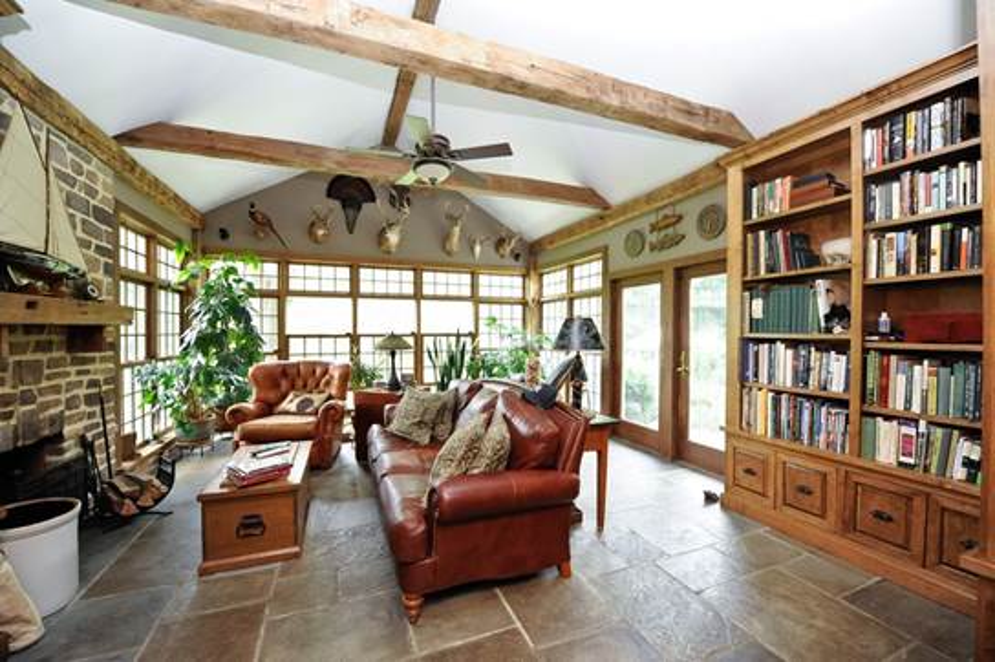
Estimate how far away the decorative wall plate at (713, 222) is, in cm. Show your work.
Edges: (711, 203), (711, 240)
Real size ≈ 33.2 cm
Size in the image = 240 − 203 = 37 px
Focal length ≈ 430 px
Depth = focal length × real size / size in the image = 430 × 33.2 / 37 = 385.8 cm
